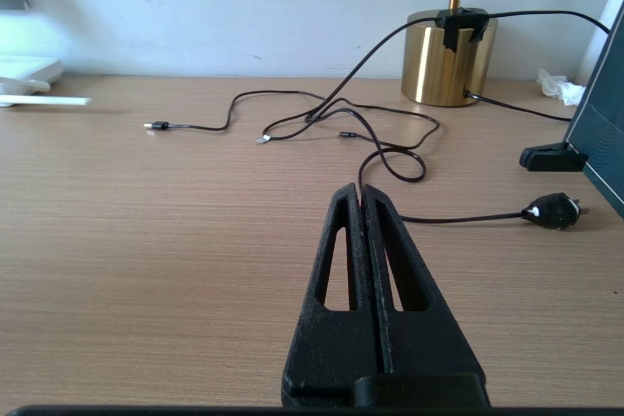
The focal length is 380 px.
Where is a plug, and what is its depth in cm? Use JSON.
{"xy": [553, 211], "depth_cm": 33.5}
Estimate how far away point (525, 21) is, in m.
0.569
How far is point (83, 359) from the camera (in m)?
0.237
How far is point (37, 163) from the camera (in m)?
0.413
